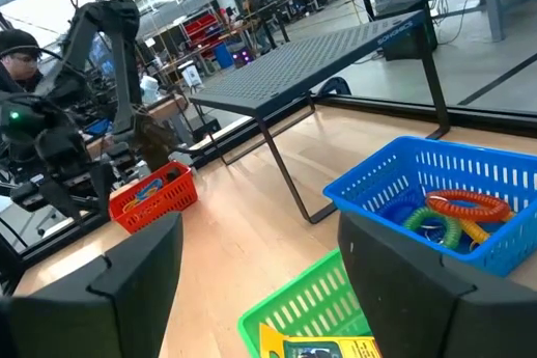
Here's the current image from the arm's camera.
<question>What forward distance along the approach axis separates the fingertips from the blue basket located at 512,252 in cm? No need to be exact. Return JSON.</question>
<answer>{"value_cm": 10}</answer>
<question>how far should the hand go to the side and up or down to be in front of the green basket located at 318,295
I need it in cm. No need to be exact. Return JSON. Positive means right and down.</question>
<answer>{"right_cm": 5, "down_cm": 12}</answer>
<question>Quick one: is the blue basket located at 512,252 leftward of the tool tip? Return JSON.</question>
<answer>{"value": false}</answer>
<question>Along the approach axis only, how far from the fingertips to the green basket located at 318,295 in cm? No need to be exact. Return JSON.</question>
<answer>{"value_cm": 11}</answer>
